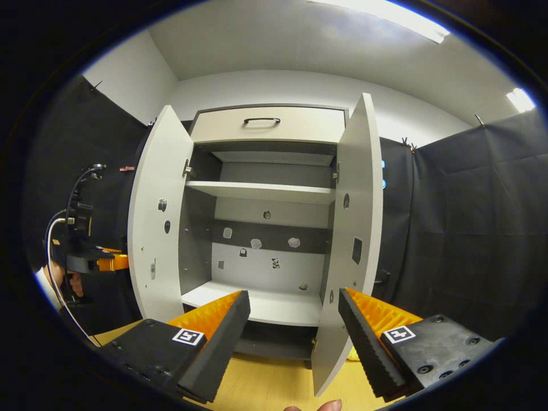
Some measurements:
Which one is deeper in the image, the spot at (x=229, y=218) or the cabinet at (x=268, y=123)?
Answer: spot at (x=229, y=218)
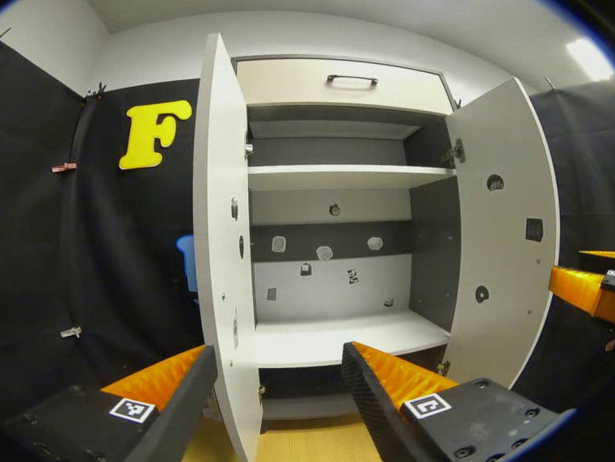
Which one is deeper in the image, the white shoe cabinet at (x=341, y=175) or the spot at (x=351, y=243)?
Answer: spot at (x=351, y=243)
